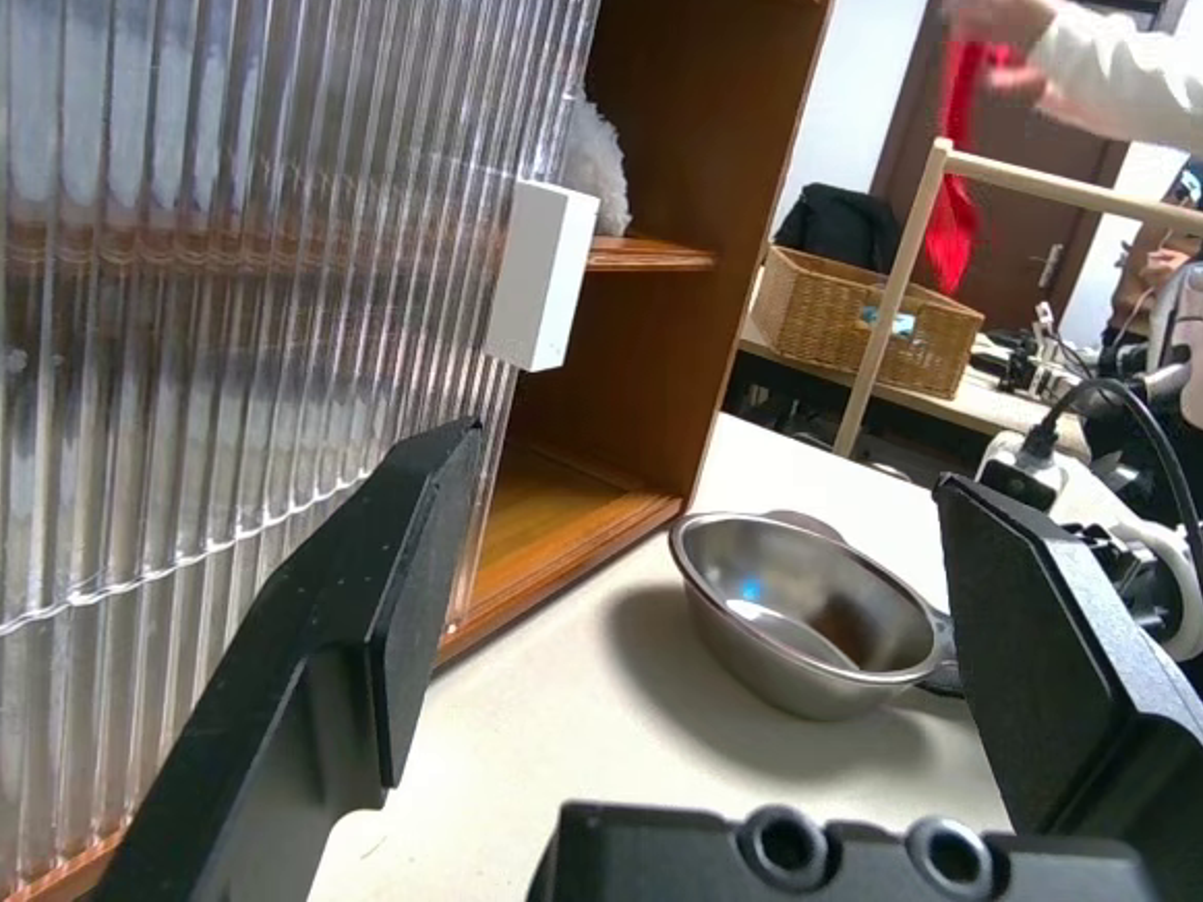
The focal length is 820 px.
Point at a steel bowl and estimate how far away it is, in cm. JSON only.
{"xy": [800, 613], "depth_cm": 45.2}
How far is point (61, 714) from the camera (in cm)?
18.3
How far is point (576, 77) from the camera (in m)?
0.278
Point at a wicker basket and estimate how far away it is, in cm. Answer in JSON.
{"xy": [810, 303], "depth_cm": 114.1}
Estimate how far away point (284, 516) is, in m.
0.223
